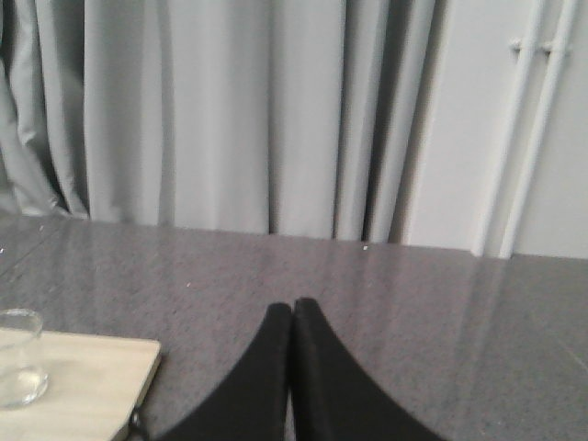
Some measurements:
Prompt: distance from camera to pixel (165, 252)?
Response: 65.8 cm.

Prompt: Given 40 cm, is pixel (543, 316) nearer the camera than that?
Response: No.

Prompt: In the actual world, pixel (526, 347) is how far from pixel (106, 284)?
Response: 50.9 cm.

